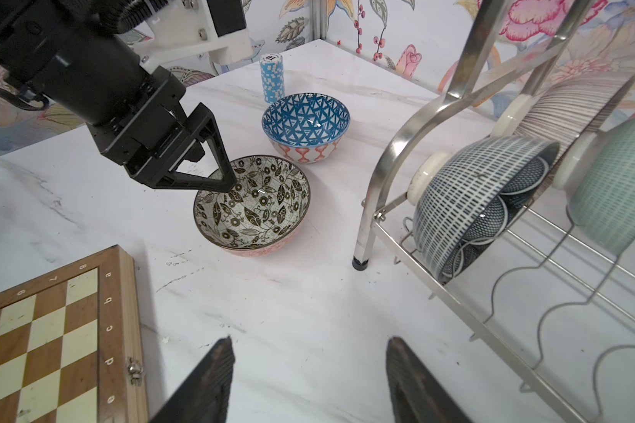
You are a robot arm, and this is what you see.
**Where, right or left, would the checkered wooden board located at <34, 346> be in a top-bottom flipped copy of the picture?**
left

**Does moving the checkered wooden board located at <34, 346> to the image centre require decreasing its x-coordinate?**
no

